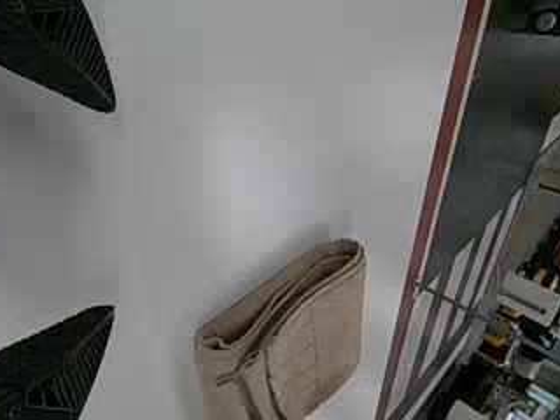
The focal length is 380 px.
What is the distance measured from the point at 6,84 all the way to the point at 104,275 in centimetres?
12.1

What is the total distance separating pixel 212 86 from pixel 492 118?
3.774 meters

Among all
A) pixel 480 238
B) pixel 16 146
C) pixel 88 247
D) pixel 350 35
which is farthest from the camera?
pixel 480 238

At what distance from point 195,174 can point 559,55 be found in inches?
210.17

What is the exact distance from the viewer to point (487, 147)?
11.754 feet

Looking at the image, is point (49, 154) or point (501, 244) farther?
point (501, 244)

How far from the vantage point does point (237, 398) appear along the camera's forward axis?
0.330 meters

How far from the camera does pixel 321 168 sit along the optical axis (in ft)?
1.193

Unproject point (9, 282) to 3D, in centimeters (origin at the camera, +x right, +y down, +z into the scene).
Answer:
(-14.2, 3.8, 19.2)

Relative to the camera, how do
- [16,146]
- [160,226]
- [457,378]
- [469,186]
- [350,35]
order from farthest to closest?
[457,378] → [469,186] → [350,35] → [160,226] → [16,146]

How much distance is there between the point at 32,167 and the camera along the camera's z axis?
0.594ft

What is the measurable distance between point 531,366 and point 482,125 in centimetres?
782.6

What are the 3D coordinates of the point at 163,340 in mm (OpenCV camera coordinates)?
(-91, 102, 293)

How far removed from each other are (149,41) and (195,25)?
0.101ft

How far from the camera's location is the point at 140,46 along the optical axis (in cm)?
19.8

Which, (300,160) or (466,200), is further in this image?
(466,200)

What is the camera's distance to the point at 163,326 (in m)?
0.287

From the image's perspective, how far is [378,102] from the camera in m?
0.394

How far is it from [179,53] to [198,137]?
2.10 inches

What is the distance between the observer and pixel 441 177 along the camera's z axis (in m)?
3.004

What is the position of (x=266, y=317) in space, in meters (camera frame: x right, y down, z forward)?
(-0.012, 0.096, 0.339)

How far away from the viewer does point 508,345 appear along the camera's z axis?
7.626m

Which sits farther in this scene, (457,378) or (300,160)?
(457,378)
